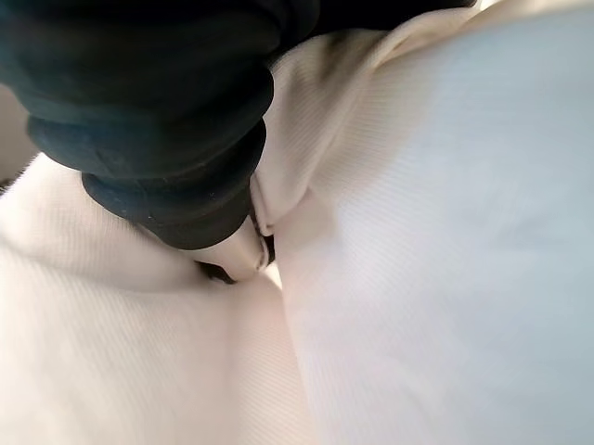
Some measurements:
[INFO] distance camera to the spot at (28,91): 0.04 m.
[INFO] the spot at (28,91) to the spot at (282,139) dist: 0.04 m.
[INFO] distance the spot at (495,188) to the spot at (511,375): 0.04 m.
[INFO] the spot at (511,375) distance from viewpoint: 0.06 m.
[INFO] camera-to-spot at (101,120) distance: 0.08 m.
